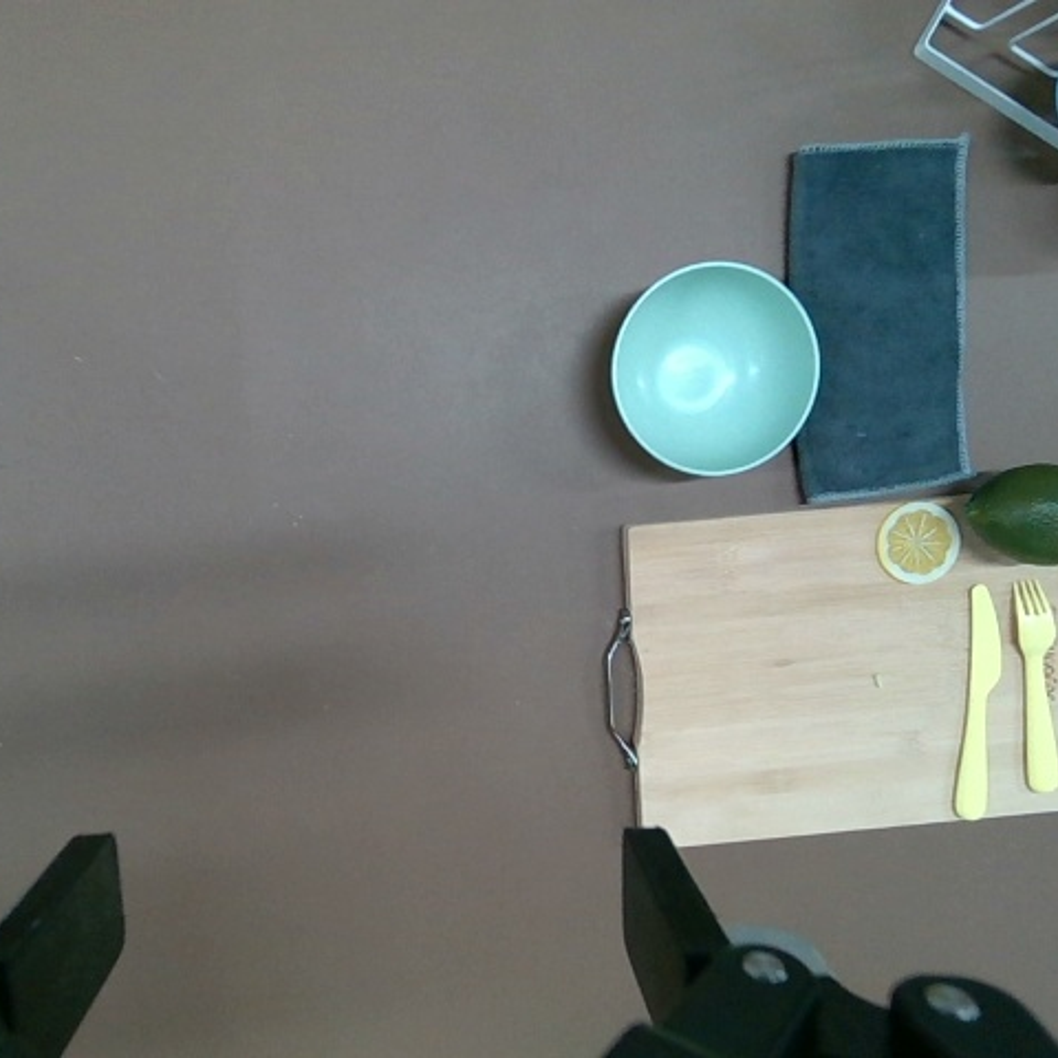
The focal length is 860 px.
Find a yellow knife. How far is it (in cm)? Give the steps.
Position in the image: (986, 644)
Opposite edges: (970, 819), (988, 588)
Size in the image = √((988 − 970)² + (819 − 588)²) = 232 px
Actual size ≈ 17.0 cm
Distance = focal length × actual size ÷ size in the image = 860 × 17.0 ÷ 232 = 63.0 cm
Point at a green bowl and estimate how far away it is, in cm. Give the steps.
Position in the image: (717, 369)
Opposite edges: (716, 263), (716, 474)
Size in the image = 474 − 263 = 211 px
Actual size ≈ 13.4 cm
Distance = focal length × actual size ÷ size in the image = 860 × 13.4 ÷ 211 = 54.6 cm
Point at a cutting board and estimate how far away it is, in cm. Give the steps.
Position in the image: (805, 677)
Opposite edges: (848, 507), (870, 826)
Size in the image = √((870 − 848)² + (826 − 507)²) = 320 px
Actual size ≈ 23.4 cm
Distance = focal length × actual size ÷ size in the image = 860 × 23.4 ÷ 320 = 62.9 cm
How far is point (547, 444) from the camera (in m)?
0.589
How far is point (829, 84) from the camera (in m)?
0.569
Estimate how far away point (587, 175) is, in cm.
57.0
